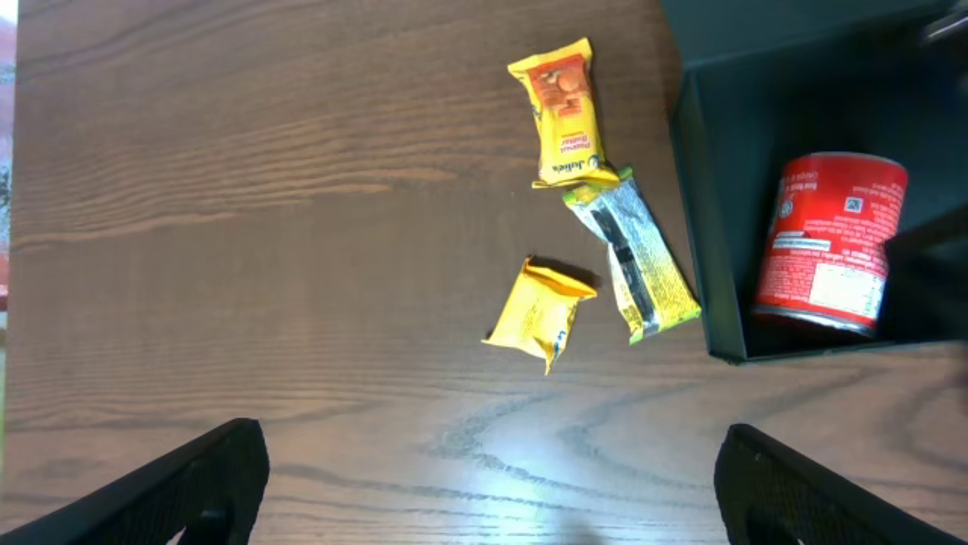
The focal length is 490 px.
How long is the can please? I need it in centimeters. Tell me briefly.
Answer:
close to 9.9 cm
Which is further off, the small yellow packet near 540,309 or the can? Tell me briefly.
Answer:
The farther one is the small yellow packet.
At what distance from the camera does the green-yellow packet near 643,259 appear? I need it in centimeters. Tell me briefly.
Answer:
Its depth is about 34.6 cm.
What's the range from the camera to the orange packet near 563,112? I need it in centimeters. Tell me briefly.
Answer:
Around 36.6 cm.
